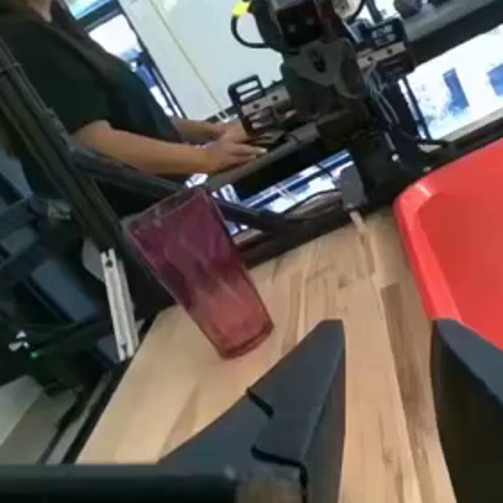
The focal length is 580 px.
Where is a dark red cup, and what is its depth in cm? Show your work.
Pixel: (178, 231)
Endpoints: (161, 203), (249, 350)
Size in pixels = √((249 − 161)² + (350 − 203)²) = 171 px
True size ≈ 16.6 cm
Distance from the camera = focal length × true size / size in pixels = 580 × 16.6 / 171 = 56.3 cm
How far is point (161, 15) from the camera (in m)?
3.295
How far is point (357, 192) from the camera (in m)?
0.783
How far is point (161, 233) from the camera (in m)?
0.517
